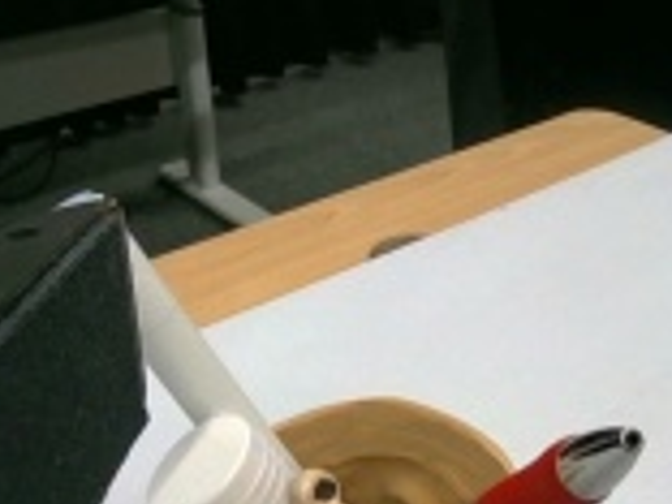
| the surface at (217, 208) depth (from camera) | 1.9 m. |
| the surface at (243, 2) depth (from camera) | 2.5 m. |
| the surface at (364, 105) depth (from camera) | 2.5 m. |
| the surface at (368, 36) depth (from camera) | 2.8 m. |
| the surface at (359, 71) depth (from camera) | 2.8 m. |
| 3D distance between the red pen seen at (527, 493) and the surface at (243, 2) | 2.4 m. |
